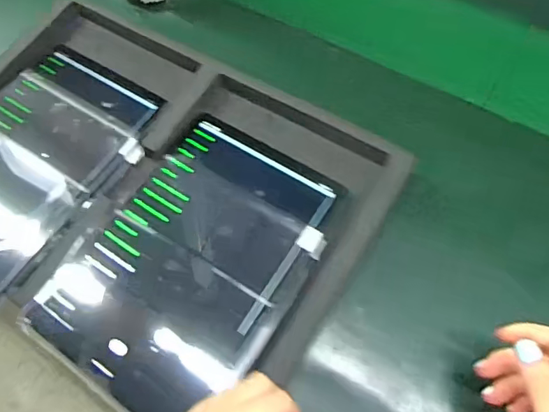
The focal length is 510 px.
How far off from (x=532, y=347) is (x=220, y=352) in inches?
8.39

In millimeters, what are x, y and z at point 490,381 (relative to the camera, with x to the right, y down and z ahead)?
(149, 120, 386)

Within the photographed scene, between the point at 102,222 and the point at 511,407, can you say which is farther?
the point at 102,222

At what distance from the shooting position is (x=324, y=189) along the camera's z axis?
466 mm

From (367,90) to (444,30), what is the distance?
24.4cm

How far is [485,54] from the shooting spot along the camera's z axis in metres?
0.707

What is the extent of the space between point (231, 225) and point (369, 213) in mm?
120

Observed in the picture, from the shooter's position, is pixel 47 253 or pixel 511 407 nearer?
pixel 511 407

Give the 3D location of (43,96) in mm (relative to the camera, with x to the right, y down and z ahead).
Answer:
(-241, -114, 503)

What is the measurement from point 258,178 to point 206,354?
6.34 inches

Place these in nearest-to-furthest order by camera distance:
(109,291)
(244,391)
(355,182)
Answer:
(244,391) → (109,291) → (355,182)

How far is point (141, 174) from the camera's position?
1.554ft

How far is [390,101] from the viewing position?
0.516 m

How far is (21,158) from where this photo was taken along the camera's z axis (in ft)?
1.568

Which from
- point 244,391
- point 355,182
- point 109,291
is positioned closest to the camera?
point 244,391

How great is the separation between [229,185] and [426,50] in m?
0.388

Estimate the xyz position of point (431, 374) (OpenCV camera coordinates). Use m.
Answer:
(0.122, 0.132, 0.433)

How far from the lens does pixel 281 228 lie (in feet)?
1.480

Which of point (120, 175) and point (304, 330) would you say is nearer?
point (304, 330)

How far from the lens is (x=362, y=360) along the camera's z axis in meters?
0.433

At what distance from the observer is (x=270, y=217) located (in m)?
0.456

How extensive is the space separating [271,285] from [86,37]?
35.8cm

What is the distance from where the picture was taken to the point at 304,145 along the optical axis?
1.602ft
